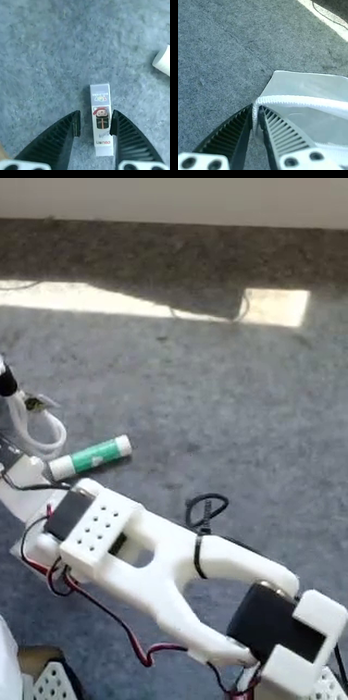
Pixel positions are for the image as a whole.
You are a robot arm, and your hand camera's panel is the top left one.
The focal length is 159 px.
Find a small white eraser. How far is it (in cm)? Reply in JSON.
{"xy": [100, 101], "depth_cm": 13.2}
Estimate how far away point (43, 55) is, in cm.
14.8
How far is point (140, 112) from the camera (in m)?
0.146
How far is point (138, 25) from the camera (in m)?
0.142
